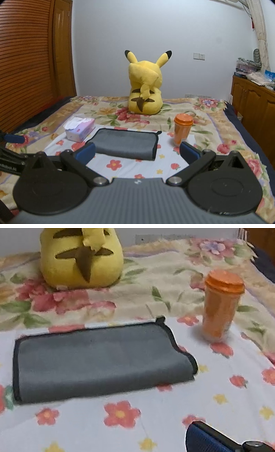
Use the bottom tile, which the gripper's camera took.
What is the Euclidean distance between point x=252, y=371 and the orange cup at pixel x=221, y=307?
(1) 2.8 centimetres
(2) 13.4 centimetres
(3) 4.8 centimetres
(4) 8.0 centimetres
2
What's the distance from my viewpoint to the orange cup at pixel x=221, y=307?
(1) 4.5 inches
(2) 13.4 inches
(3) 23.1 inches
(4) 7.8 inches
3
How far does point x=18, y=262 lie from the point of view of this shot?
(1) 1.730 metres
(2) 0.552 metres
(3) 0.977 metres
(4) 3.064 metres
3
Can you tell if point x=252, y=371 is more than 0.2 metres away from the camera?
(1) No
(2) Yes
2
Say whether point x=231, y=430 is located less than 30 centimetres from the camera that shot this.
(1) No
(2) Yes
1
